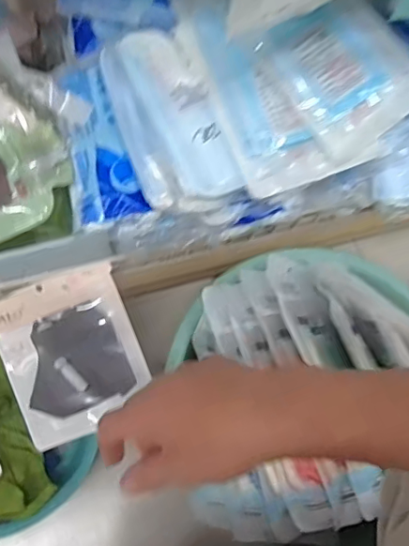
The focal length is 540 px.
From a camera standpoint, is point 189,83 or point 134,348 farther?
point 134,348

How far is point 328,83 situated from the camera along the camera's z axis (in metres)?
0.55

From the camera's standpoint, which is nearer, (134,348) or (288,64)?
(288,64)

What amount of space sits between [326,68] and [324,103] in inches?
1.53

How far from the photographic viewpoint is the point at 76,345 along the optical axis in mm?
641

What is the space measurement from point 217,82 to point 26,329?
359 mm

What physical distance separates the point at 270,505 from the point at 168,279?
284 millimetres

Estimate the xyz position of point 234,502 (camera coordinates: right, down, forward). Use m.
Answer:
(0.029, 0.238, 0.573)

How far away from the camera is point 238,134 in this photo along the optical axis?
1.795ft

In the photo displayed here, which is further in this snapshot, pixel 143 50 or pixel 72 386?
pixel 72 386

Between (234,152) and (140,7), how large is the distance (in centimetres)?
21.2

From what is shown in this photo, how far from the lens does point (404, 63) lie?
576 mm

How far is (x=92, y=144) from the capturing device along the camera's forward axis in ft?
1.84

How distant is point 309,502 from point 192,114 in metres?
0.41

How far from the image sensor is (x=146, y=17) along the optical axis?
60.3 centimetres

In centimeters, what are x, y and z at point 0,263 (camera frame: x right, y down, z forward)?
(-22.5, -1.1, 57.5)

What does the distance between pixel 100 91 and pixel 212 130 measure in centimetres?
12.8

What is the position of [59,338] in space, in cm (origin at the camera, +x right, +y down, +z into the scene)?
(-17.6, 7.9, 64.1)

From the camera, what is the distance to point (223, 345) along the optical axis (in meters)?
0.62

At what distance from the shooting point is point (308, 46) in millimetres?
552

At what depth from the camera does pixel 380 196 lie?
0.65m
